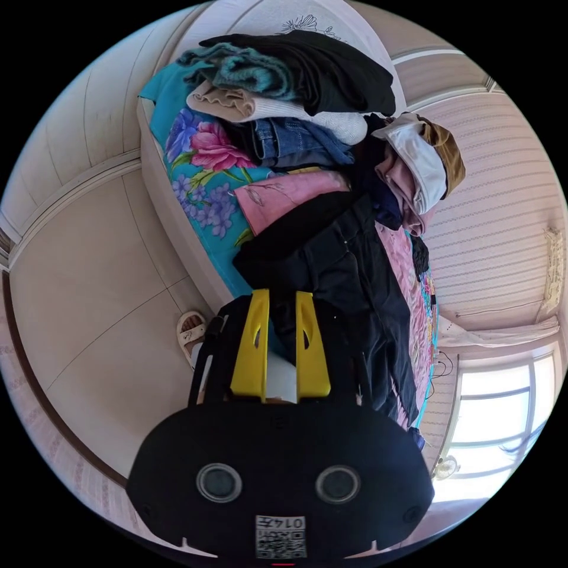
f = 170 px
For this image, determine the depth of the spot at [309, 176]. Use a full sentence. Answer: Looking through the camera, the spot at [309, 176] is about 28.4 cm away.
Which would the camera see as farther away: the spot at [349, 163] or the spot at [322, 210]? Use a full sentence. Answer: Depth comparison of the spot at [349, 163] and the spot at [322, 210]: the farther is the spot at [349, 163].
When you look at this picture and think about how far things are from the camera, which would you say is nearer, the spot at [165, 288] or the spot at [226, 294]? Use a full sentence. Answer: Of the spot at [226, 294] and the spot at [165, 288], the one nearer the lens is the spot at [226, 294].
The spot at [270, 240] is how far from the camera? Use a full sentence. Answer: Looking through the camera, the spot at [270, 240] is about 22.7 cm away.
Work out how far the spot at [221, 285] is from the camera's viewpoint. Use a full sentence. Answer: The spot at [221, 285] is at a depth of 28.1 cm.
